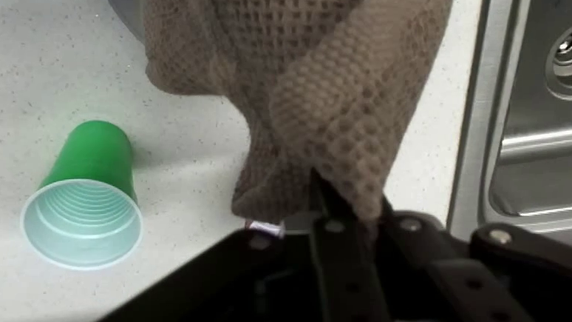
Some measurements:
> How far from the camera would you say the spot at (x=66, y=245) is? Answer in a sentence.
It's roughly 17.3 in from the lens.
> camera to the spot at (x=529, y=101) distance pls
Tell me briefly.
Close to 29.0 in.
> Checking: how far is the spot at (x=261, y=61) from my camera right now? Answer in a sentence.
It's 6.2 in away.
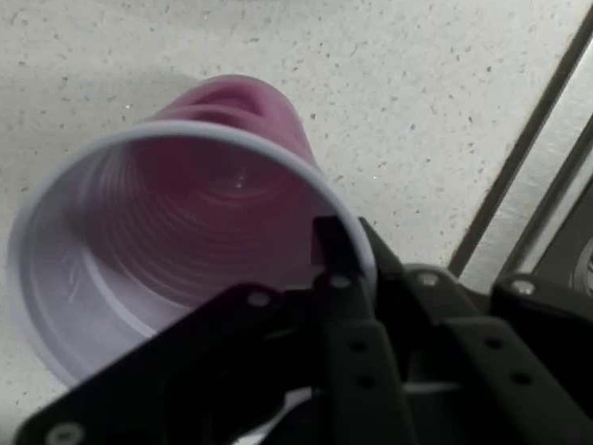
> How far from the camera would you say the spot at (x=96, y=431) is? Answer in a sentence.
It's roughly 3.3 in from the lens.
> camera to the magenta cup seen at (x=170, y=231) distance pls
Tell me briefly.
Close to 8.5 in.
> Checking: how far is the spot at (x=7, y=13) from my camera right now? Answer in a sentence.
It's 9.8 in away.
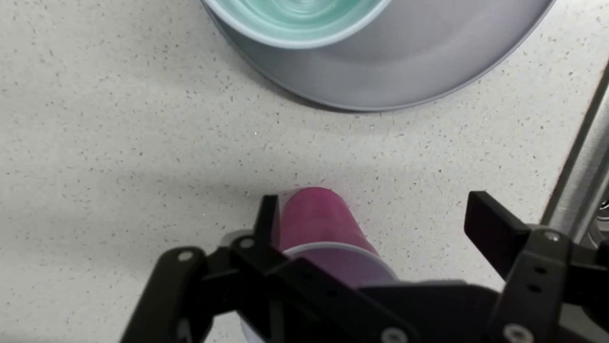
> How far from the camera would you say the spot at (x=157, y=173) is? Answer in a sentence.
It's roughly 11.3 in from the lens.
> camera to the spot at (x=297, y=23) distance pls
Tell me briefly.
Close to 9.5 in.
> Checking: how far is the spot at (x=101, y=224) from my camera right now? Answer in a sentence.
It's 11.8 in away.
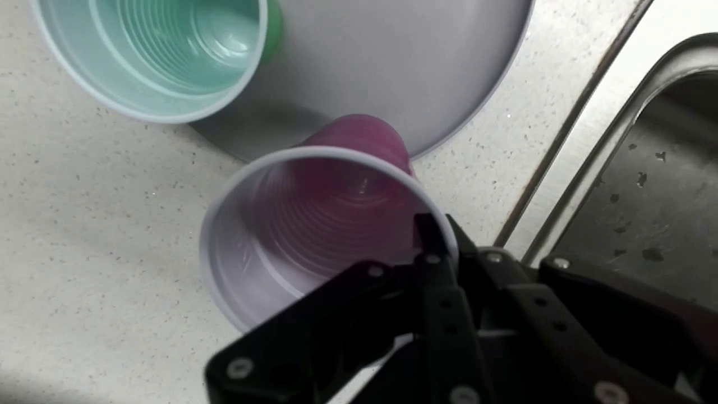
> How far from the camera would you say the grey plate seen at (x=404, y=62) is? Answer in a sentence.
It's roughly 11.0 in from the lens.
> camera to the green cup seen at (x=169, y=56) distance pls
Tell me briefly.
Close to 9.1 in.
> Checking: how far is the spot at (x=95, y=74) from my camera right now? Answer in a sentence.
It's 7.0 in away.
